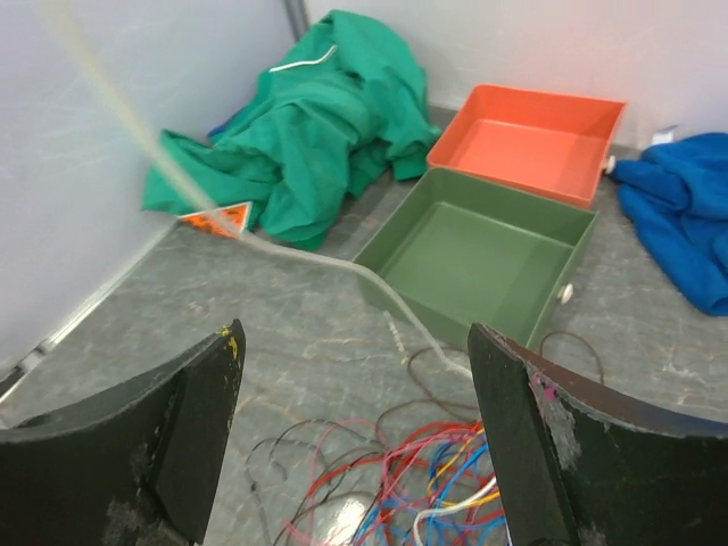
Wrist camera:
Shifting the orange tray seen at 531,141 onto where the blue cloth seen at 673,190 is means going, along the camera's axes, 0.106 m right, 0.094 m down and 0.136 m back.
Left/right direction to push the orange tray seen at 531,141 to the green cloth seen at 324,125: left.
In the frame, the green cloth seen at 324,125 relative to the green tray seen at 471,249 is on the left.
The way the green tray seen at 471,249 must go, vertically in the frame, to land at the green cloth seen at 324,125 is up.
